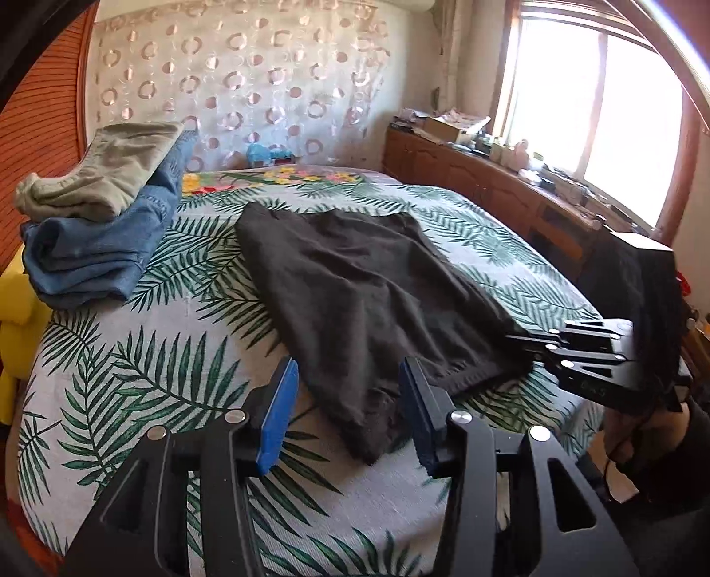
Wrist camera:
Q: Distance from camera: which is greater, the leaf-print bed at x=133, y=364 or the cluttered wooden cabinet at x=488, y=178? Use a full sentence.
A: For the leaf-print bed at x=133, y=364 versus the cluttered wooden cabinet at x=488, y=178, the deeper object is the cluttered wooden cabinet.
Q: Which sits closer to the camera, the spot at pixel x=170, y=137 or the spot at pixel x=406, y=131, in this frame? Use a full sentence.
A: Weighing the spot at pixel x=170, y=137 against the spot at pixel x=406, y=131 for camera distance, the nearer is the spot at pixel x=170, y=137.
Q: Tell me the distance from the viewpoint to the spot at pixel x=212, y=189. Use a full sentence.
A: From the viewpoint of this photo, the spot at pixel x=212, y=189 is 956 millimetres away.
